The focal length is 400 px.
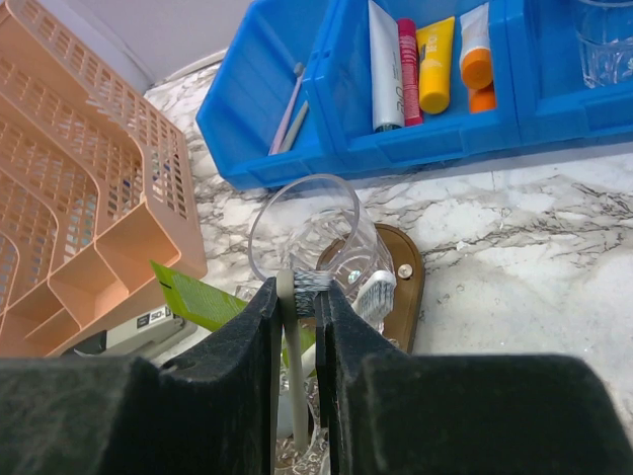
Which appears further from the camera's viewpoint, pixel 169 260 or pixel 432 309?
pixel 169 260

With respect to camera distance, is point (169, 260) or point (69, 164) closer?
point (169, 260)

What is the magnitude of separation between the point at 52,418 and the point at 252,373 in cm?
4.2

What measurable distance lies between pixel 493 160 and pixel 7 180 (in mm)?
690

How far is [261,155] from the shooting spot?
1.616 ft

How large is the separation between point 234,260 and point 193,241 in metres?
0.065

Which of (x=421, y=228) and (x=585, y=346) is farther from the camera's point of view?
(x=421, y=228)

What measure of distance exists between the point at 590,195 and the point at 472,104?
12.4 cm

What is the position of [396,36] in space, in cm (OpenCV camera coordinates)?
(8.8, -21.9, 43.2)

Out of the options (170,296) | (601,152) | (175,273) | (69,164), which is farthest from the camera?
(69,164)

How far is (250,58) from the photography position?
49.0 centimetres

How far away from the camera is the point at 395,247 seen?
0.318 metres

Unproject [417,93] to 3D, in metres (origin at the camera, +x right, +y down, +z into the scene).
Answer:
(0.106, -0.150, 0.414)

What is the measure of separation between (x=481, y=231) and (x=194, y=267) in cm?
30.5

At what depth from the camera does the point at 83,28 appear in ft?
2.617

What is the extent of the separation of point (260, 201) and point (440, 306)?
0.259 metres

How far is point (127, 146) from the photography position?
2.112ft

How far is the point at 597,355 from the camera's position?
0.239m

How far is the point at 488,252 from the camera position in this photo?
306 mm

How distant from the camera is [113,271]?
0.453m

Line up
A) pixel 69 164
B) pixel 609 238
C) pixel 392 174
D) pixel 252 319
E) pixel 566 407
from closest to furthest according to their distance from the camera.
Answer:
pixel 566 407, pixel 252 319, pixel 609 238, pixel 392 174, pixel 69 164

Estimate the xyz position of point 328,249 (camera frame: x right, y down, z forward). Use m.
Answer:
(0.010, 0.010, 0.323)

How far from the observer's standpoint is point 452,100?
39.1 centimetres
